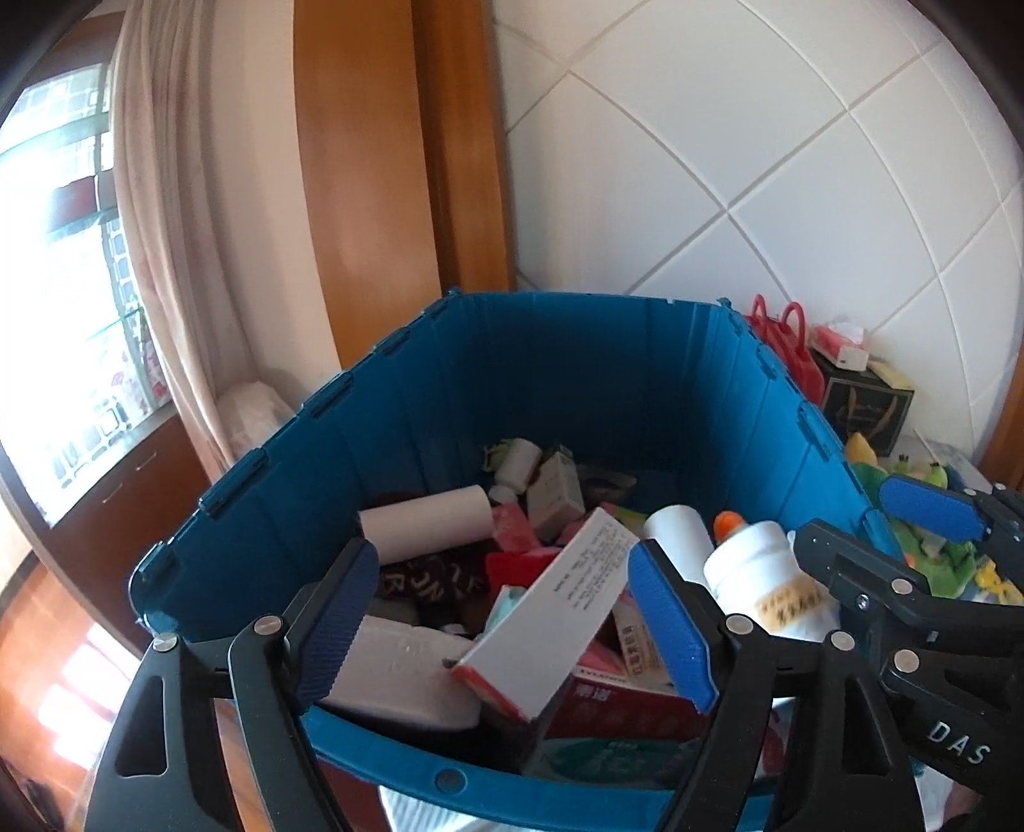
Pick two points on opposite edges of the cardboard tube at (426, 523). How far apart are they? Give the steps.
Real size ≈ 4.2 cm
Opposite edges: (421, 498), (433, 552)
Size in pixels = √((433 - 421)² + (552 - 498)²) = 55 px
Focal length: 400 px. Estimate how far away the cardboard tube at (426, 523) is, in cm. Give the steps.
Distance = focal length × real size / size in pixels = 400 × 4.2 / 55 = 30.5 cm
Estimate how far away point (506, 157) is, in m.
0.65
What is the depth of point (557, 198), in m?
0.67
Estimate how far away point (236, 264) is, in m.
1.01
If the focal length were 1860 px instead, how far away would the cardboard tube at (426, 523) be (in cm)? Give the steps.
Distance = focal length × real size / size in pixels = 1860 × 4.2 / 55 = 142.0 cm
